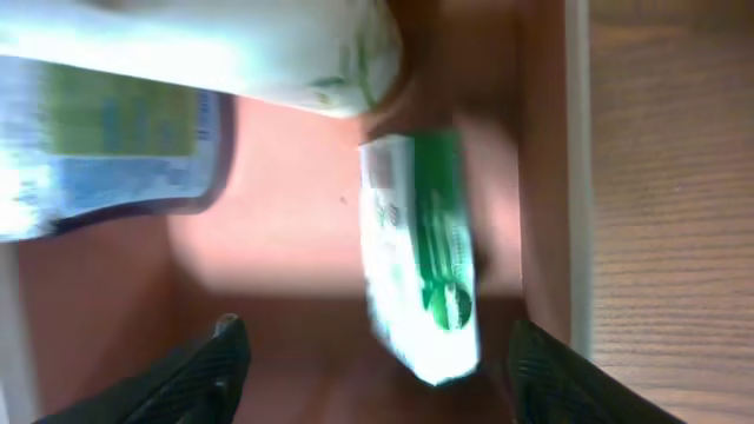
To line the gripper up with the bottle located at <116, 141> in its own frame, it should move 8.9 centimetres to the left and 3.8 centimetres up.
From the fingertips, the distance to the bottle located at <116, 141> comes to 11.2 centimetres.
